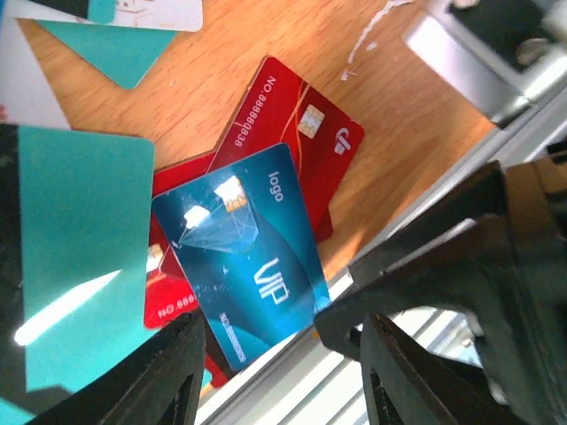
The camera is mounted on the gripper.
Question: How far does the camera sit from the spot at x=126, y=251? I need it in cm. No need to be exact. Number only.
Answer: 11

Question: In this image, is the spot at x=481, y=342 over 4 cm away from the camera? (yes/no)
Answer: Yes

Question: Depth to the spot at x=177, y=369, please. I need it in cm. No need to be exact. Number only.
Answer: 8

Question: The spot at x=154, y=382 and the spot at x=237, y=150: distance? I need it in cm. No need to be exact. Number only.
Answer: 8

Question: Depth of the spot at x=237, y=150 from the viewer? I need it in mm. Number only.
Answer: 123

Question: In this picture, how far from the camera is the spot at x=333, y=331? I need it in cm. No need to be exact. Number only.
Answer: 13

